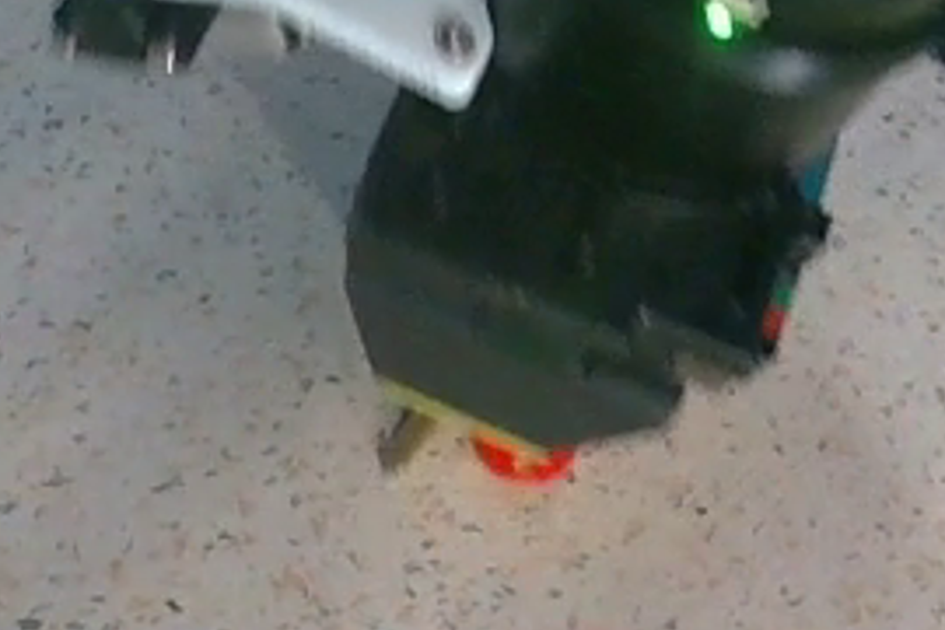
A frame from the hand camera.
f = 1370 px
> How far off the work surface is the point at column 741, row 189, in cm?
10.6 cm
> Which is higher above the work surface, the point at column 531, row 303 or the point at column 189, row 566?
the point at column 531, row 303
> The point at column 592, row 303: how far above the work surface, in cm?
10.1 cm
